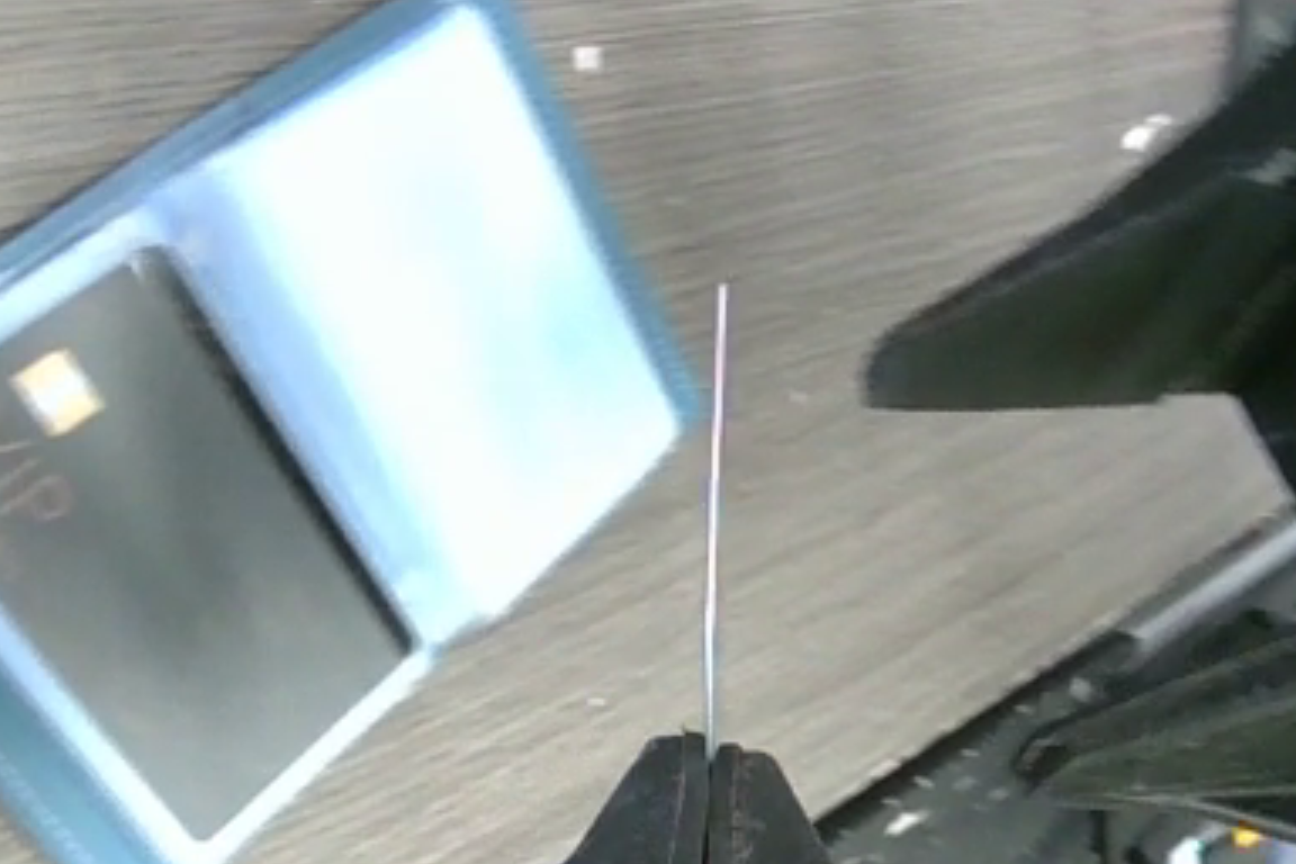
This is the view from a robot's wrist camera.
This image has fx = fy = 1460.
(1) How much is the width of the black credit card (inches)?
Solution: It's about 2 inches across.
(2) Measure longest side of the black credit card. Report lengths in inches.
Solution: 3 inches end to end.
